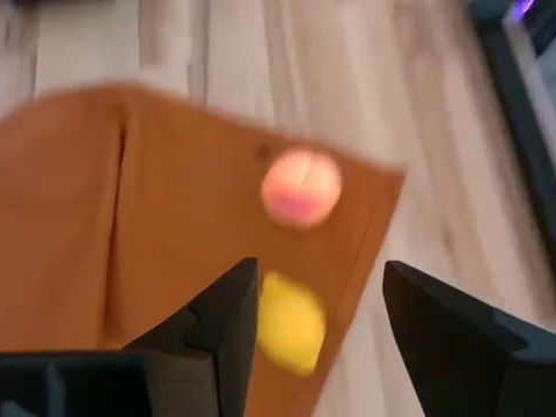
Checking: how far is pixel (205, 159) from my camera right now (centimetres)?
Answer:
Approximately 29.9 cm
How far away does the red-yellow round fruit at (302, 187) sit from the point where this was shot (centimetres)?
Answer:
Approximately 24.7 cm
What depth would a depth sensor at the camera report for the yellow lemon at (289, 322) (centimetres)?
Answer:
Approximately 22.9 cm
